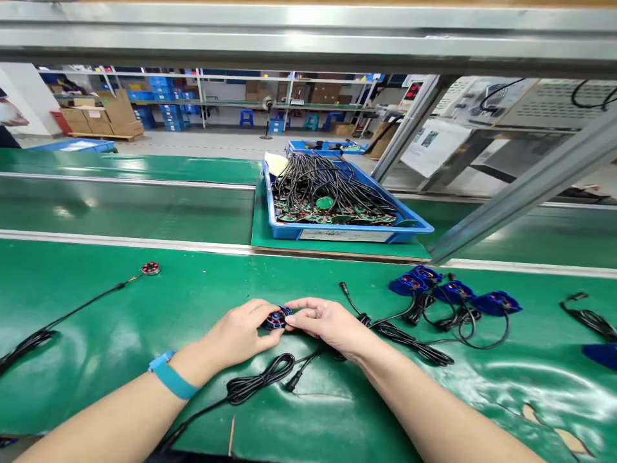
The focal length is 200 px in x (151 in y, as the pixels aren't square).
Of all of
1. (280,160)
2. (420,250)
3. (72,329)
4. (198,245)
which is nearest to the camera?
(72,329)

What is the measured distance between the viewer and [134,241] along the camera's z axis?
0.437 meters

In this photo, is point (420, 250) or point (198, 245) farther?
point (420, 250)

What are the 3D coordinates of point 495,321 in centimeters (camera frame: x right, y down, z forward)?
(35.5, 23.9, 53.0)

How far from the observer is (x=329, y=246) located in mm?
539

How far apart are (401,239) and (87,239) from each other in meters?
0.839

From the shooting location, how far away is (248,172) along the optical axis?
3.350 feet

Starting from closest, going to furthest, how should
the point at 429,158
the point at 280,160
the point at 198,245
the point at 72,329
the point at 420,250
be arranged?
the point at 72,329, the point at 198,245, the point at 420,250, the point at 280,160, the point at 429,158

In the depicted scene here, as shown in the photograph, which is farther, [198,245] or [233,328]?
[198,245]

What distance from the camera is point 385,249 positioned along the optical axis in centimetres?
57.9

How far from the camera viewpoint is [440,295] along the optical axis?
540 mm

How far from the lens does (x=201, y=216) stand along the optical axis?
593 millimetres

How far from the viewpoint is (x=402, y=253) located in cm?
58.4

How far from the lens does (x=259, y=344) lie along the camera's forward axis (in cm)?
29.1

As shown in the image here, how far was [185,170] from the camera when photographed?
91.9cm

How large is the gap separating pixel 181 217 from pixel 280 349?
0.537 m

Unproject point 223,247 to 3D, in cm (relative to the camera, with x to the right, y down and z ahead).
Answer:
(-22.5, 5.8, 49.9)

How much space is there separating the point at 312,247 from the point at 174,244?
0.365m

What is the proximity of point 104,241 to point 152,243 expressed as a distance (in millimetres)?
136

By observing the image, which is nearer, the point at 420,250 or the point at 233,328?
the point at 233,328

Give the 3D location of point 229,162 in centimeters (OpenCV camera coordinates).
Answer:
(-40.9, -47.9, 98.3)

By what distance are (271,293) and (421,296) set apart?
313mm

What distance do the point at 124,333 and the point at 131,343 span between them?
28 millimetres
